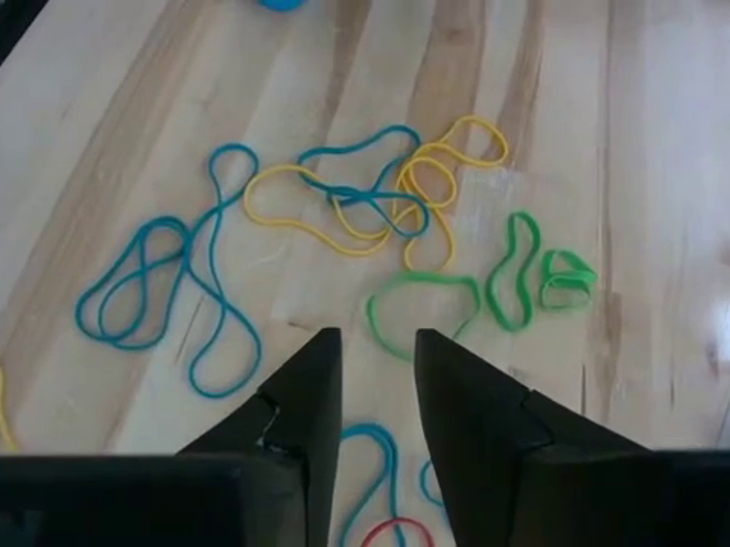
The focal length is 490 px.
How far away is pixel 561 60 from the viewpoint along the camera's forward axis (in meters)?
0.374

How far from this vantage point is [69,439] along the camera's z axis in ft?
0.685

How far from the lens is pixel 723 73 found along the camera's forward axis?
0.412 m

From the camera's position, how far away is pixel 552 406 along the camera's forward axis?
0.074 meters

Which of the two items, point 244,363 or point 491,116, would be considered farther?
point 491,116

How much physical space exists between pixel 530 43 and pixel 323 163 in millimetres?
200

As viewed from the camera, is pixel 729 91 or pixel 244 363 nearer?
pixel 244 363

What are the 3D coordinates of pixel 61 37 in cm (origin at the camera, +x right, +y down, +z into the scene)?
(-18.0, -14.0, 28.2)

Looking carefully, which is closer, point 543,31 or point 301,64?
point 301,64

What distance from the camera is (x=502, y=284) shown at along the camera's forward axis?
0.289 metres

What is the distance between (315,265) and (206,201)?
6.9cm

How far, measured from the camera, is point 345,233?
27.8cm

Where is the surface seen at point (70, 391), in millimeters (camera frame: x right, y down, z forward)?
(-132, 53, 216)

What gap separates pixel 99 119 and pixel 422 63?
0.209 meters

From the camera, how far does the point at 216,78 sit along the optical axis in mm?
297

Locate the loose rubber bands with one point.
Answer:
[361,198]

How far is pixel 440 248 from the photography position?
288mm

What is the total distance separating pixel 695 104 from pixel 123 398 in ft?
1.455
